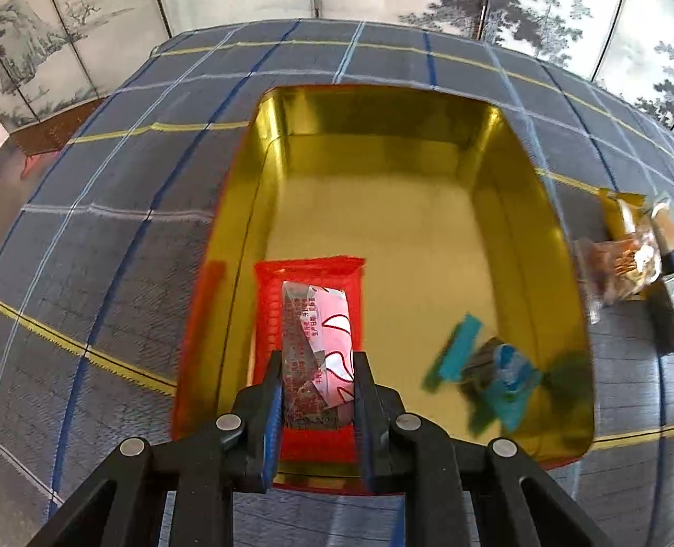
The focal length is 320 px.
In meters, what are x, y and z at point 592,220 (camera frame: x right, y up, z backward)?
(0.219, 0.046, -0.208)

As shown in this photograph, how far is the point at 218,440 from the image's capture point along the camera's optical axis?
0.220ft

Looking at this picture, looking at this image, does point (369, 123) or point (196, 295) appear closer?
point (196, 295)

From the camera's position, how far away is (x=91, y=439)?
129 mm

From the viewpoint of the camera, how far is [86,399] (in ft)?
0.46

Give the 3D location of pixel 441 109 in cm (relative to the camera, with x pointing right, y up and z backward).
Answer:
(7.9, 12.2, -20.8)

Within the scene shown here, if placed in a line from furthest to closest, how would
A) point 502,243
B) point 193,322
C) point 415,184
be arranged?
1. point 415,184
2. point 502,243
3. point 193,322

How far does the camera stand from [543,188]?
6.01 inches

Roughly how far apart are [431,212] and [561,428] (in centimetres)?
15.4

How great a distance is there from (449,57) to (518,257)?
1.056 feet

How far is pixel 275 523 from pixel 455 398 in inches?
4.33

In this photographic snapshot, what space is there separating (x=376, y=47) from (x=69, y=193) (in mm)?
402

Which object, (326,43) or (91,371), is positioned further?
(326,43)

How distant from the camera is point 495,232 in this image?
0.20 meters

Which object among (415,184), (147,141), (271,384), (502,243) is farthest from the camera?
(147,141)

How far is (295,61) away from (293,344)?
0.36 metres

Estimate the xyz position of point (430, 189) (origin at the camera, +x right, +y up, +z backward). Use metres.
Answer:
(0.066, 0.059, -0.216)

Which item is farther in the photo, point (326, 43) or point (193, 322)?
point (326, 43)

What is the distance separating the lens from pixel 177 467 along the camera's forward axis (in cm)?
5.9

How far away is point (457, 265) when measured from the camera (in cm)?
18.6

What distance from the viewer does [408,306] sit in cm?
17.4

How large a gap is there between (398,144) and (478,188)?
0.07 metres

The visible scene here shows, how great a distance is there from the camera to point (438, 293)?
0.18m
